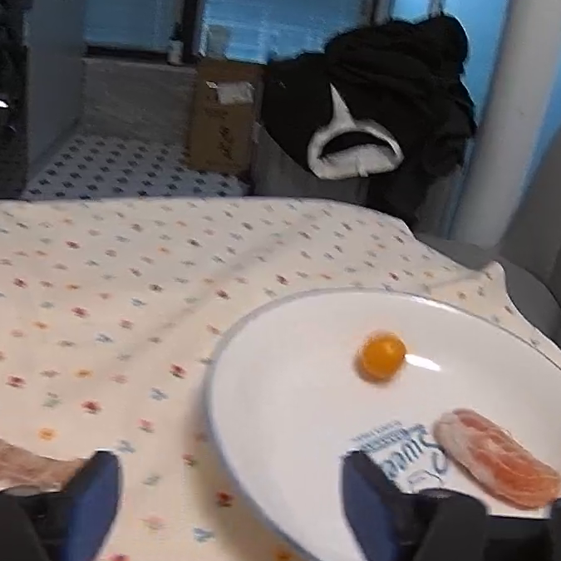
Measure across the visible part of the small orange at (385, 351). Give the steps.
Actual size: about 2.9 cm
Opposite edges: (362, 376), (399, 338)
Size in the image = sqrt((399 - 362)^2 + (376 - 338)^2) = 53 px
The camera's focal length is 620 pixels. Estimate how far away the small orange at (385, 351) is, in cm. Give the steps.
Depth = focal length * actual size / size in the image = 620 * 2.9 / 53 = 33.9 cm
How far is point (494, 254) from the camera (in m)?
1.217
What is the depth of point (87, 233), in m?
0.447
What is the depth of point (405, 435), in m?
0.305
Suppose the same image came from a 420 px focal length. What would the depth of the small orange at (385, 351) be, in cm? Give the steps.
Depth = focal length * actual size / size in the image = 420 * 2.9 / 53 = 23.0 cm
